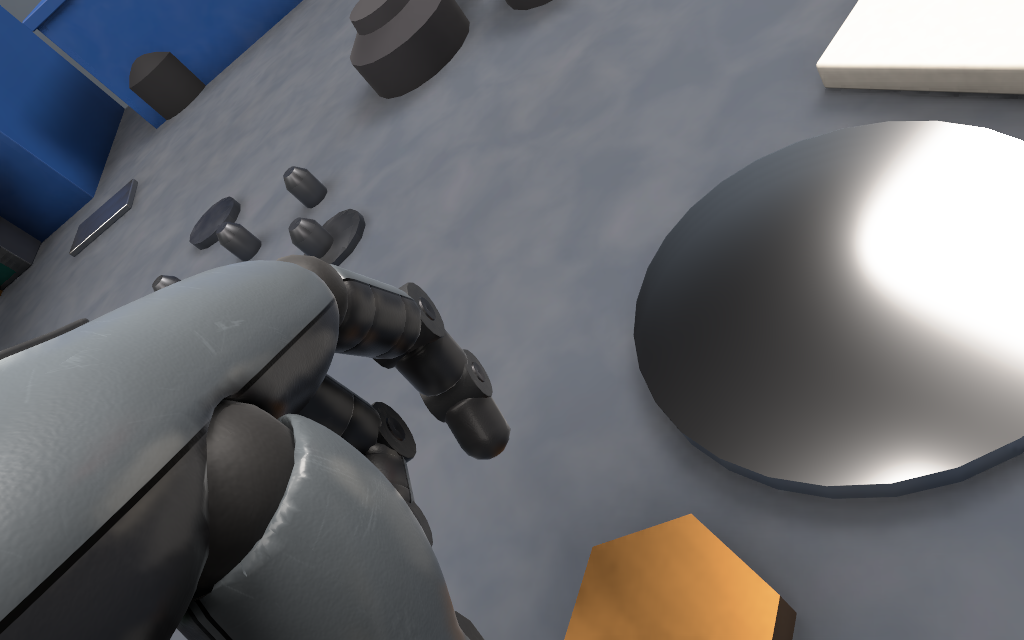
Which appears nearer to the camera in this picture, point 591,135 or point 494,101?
point 591,135

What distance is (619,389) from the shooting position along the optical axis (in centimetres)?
26.9

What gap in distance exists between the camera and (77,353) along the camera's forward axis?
0.07 metres

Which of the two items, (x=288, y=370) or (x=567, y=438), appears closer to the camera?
(x=288, y=370)

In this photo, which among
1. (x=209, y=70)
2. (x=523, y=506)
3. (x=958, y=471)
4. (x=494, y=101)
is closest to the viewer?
(x=958, y=471)

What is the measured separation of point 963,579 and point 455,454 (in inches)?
7.40

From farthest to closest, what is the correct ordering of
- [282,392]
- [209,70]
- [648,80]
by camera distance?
[209,70], [648,80], [282,392]

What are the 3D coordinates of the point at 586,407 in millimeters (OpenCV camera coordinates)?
(30, 36, 273)

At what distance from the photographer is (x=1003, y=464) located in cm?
18.5

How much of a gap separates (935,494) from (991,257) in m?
0.08

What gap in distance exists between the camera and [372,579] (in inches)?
3.34

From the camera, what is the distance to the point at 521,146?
0.41 m

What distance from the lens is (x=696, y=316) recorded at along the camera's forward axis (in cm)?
25.6

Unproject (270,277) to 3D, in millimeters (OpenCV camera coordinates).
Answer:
(-41, -7, 113)

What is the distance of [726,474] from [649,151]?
0.18 metres

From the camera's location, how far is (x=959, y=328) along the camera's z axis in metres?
0.20

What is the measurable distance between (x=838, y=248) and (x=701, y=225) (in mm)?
57

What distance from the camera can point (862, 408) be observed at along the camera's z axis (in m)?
0.20

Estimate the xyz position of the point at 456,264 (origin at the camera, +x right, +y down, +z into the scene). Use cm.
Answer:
(-3.1, -3.1, 37.8)

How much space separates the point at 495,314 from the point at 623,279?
6.9 cm

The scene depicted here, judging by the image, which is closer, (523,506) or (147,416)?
(147,416)

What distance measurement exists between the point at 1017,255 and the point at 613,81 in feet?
0.81

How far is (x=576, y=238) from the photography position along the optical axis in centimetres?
33.5
